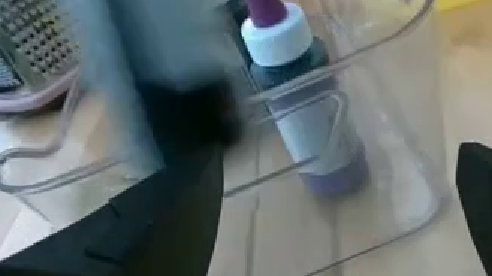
So is the white cap at pixel (277, 42) left of the fingers, or right of them?
left
